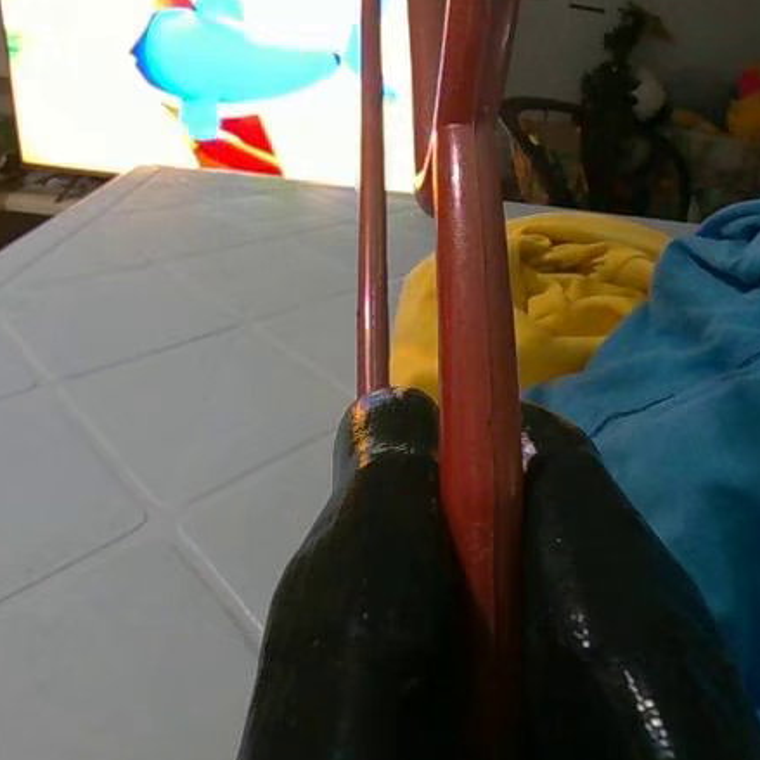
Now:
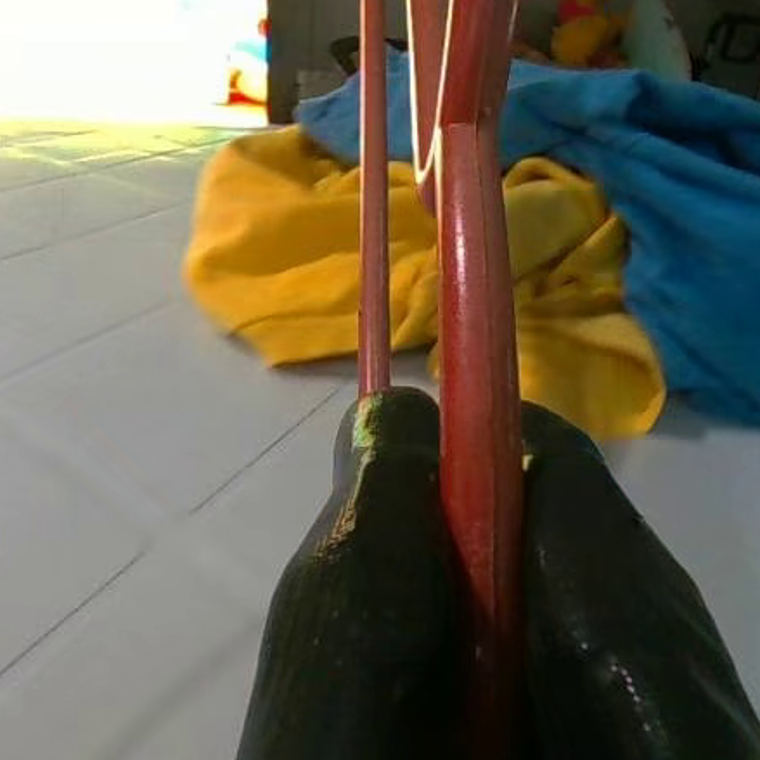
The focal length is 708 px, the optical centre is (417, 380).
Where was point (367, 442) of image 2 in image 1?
on the gripper
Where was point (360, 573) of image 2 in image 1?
on the gripper
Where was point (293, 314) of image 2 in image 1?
hidden
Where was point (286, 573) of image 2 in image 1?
on the gripper
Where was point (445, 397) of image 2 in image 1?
on the gripper
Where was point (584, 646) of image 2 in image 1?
on the gripper
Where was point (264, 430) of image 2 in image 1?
hidden
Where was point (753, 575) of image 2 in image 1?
out of view
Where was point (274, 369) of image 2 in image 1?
hidden
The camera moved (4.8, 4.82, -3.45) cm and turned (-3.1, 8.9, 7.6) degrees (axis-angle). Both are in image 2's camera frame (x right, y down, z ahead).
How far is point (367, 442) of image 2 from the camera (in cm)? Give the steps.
Match in image 1: it moves with the camera, so can't triangulate
Depth ≈ 7.6 cm
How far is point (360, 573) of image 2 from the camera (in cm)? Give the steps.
Match in image 1: it moves with the camera, so can't triangulate
Depth ≈ 5.8 cm
